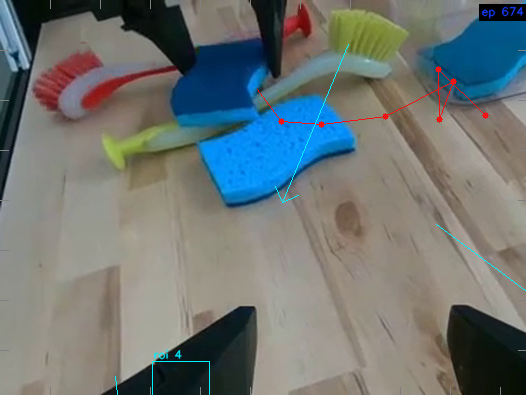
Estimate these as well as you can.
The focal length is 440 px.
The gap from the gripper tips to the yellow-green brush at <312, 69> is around 303 mm.
